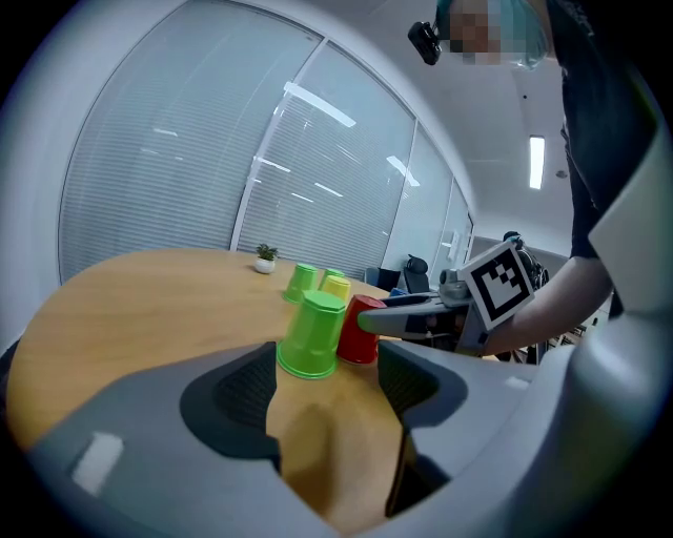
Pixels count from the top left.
How far is pixel (416, 204) beyond pixel (341, 356) as seen from the camera? Give it in feet. No need to be exact. Reply in plain English. That's about 4 feet.
From pixel (341, 356), how far is pixel (454, 190)? Give it in feet. No need to be exact. Reply in plain English. Looks like 9 feet.
Along the optical axis, what's the offset from pixel (407, 337) to pixel (427, 228)? Give it in feet. No need to be exact. Reply in plain English. By about 5 feet.
Pixel (454, 190) is how far from the camera? Give it in feet. No need to be exact. Reply in plain English. Roughly 6 feet from the viewpoint.
